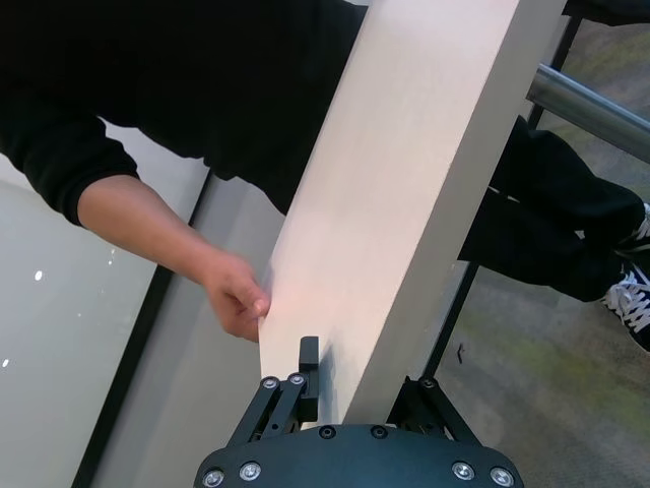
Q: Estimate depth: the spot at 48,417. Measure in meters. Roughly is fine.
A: 1.37 m
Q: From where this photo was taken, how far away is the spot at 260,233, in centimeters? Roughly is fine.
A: 146 cm
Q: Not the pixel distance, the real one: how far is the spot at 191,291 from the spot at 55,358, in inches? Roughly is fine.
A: 20 in
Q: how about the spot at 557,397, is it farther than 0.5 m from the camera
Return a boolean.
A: True
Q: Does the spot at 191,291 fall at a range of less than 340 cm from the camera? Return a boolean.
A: True
